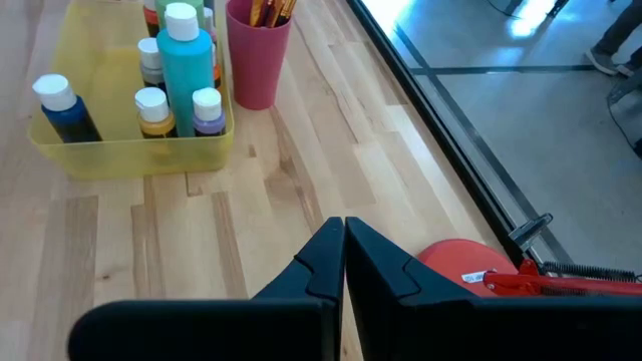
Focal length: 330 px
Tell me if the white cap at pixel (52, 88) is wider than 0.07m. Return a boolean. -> False
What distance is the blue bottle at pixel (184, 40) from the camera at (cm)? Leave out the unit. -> 29.5
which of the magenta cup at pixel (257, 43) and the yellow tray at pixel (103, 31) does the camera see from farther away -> yellow tray
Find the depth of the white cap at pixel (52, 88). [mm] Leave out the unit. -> 286
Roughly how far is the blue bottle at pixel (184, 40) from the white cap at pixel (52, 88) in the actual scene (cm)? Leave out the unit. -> 12.2
